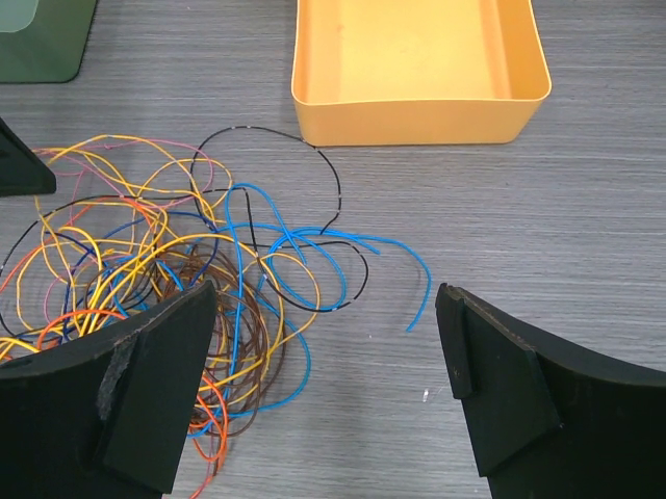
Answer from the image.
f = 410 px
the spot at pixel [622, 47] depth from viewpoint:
0.359 m.
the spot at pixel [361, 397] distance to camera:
0.278 m.
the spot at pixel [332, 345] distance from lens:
0.289 m.
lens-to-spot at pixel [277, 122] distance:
0.347 m.
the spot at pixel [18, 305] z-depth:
0.304 m.
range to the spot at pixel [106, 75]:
0.369 m.
